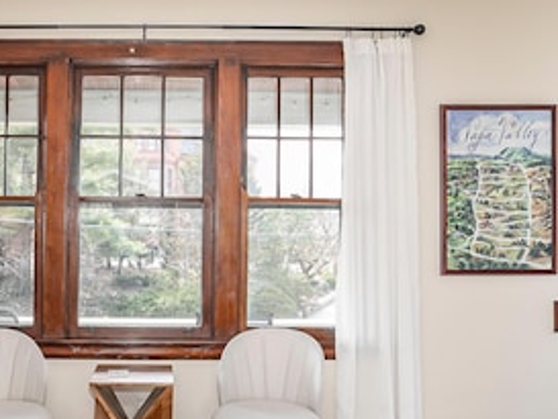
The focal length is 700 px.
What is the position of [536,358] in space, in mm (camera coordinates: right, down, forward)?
(1427, 848, 4037)

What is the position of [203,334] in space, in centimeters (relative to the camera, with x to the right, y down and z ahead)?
(-43, 70, 384)

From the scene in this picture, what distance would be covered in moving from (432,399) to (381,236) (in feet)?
3.23

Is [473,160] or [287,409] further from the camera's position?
[473,160]

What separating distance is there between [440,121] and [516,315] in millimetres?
1165

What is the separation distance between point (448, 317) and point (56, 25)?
8.89 feet

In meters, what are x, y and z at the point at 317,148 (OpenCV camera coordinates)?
(0.20, -0.34, 4.03)

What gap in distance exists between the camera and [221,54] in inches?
154

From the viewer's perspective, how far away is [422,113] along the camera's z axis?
13.3 ft

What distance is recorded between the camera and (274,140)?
401cm

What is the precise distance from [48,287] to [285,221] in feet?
4.52

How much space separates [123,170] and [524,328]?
7.93 feet

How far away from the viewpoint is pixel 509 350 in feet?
13.2

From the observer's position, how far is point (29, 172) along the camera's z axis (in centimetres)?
382

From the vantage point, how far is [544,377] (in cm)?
403

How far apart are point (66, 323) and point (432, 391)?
6.83 feet

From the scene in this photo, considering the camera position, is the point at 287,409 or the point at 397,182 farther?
the point at 397,182

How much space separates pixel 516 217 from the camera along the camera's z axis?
13.3ft

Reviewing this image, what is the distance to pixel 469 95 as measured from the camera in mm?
4093

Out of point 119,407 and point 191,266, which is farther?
point 191,266

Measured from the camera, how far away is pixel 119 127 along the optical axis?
12.8 feet
